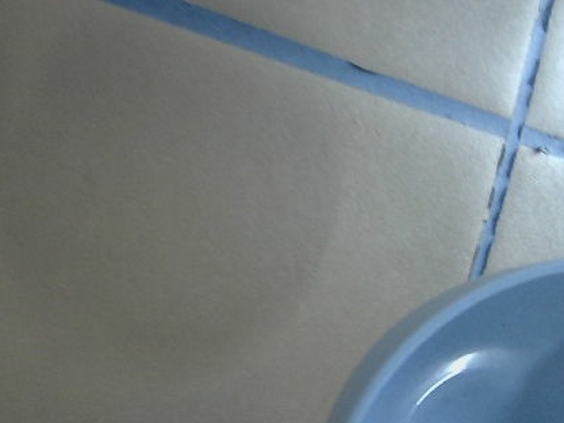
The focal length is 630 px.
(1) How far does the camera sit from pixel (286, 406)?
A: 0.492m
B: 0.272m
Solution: B
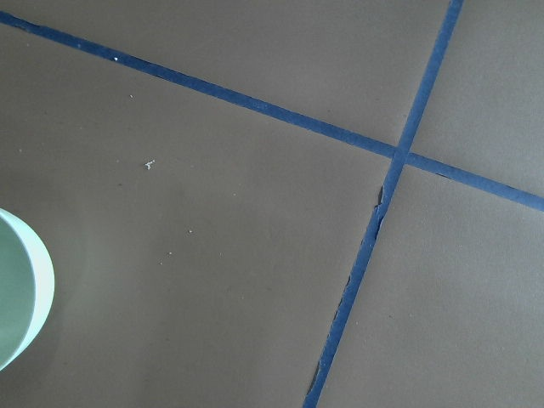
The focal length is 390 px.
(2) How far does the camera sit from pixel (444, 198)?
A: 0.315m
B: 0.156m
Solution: A
